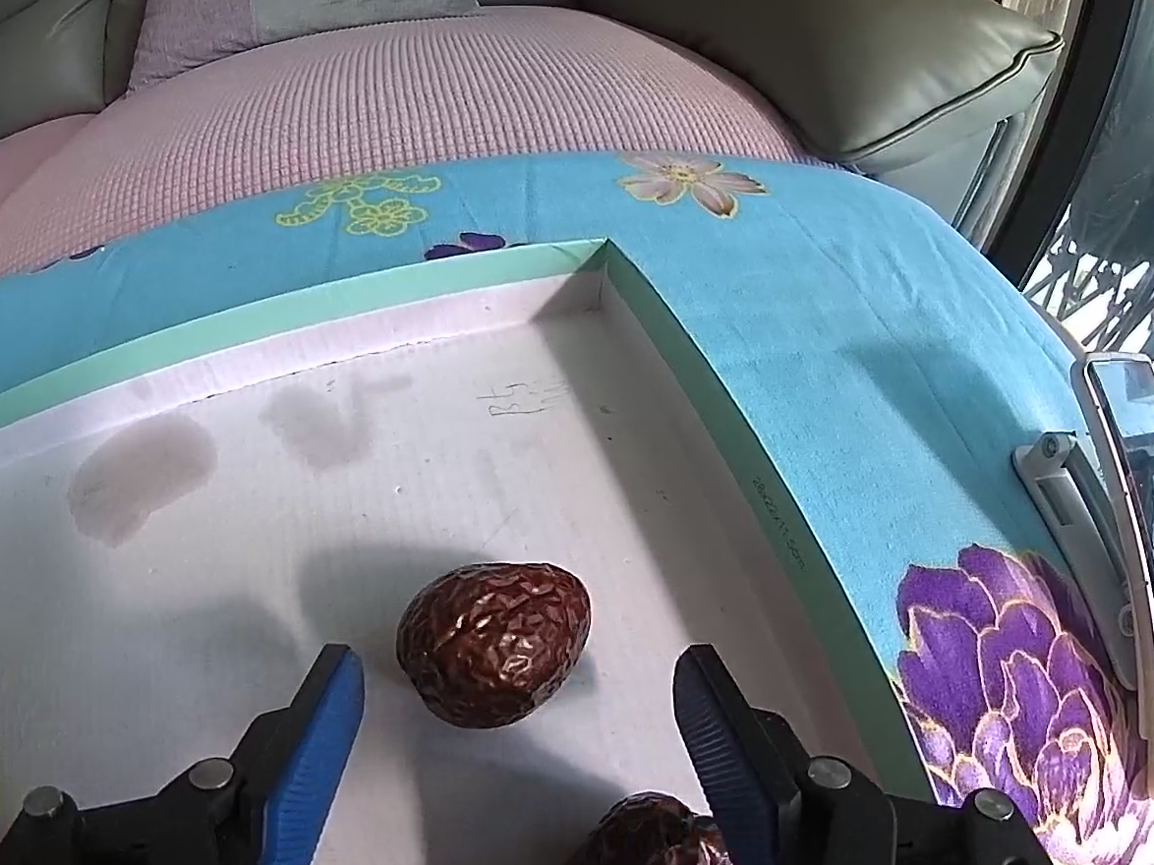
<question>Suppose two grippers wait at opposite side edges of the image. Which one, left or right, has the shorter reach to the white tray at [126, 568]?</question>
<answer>left</answer>
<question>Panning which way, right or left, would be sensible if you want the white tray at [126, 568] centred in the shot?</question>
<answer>left</answer>
